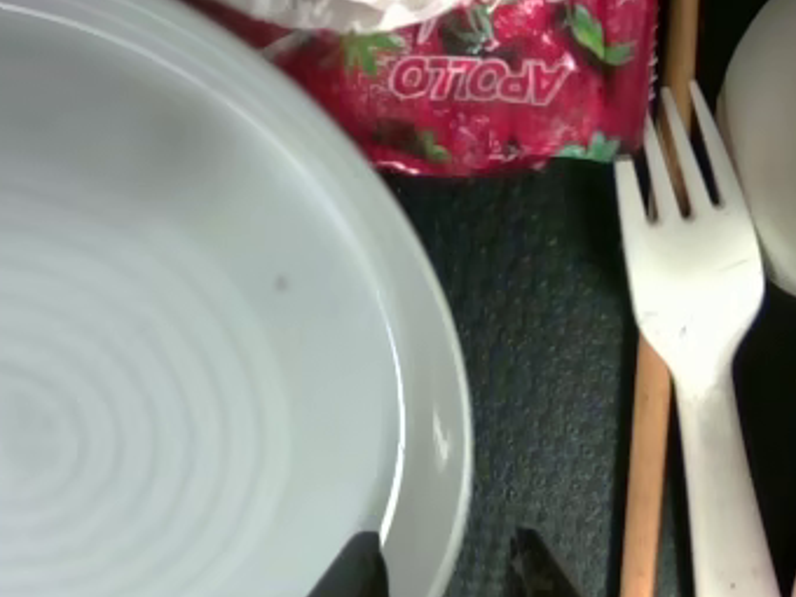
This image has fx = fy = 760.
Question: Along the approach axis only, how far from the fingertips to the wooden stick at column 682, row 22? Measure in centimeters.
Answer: 8.2 cm from the fingertips.

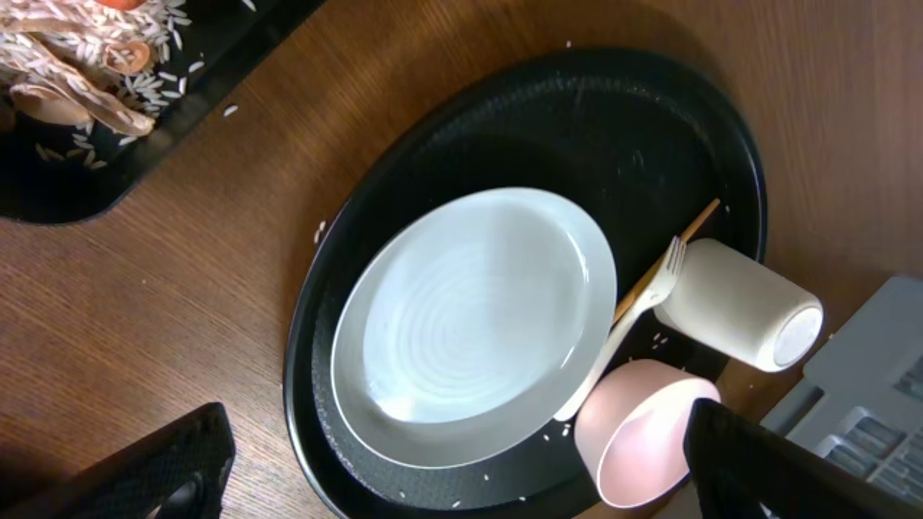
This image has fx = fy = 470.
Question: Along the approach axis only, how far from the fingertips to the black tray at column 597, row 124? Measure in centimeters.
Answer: 21.1 cm from the fingertips.

